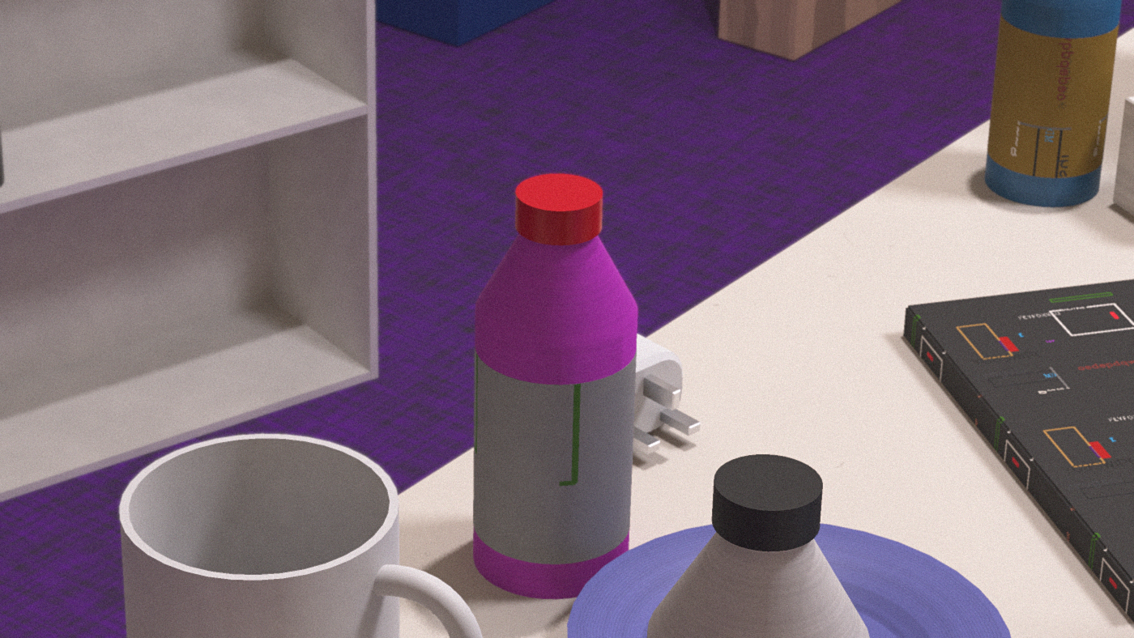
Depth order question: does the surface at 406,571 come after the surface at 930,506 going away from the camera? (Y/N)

N

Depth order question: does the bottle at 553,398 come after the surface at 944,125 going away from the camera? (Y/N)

N

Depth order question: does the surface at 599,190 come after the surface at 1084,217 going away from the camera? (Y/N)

N

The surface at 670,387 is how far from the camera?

113.0 centimeters

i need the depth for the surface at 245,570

100.9 centimeters

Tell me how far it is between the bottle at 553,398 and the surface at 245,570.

12.2 centimeters

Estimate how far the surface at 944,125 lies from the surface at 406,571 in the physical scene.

218.5 centimeters

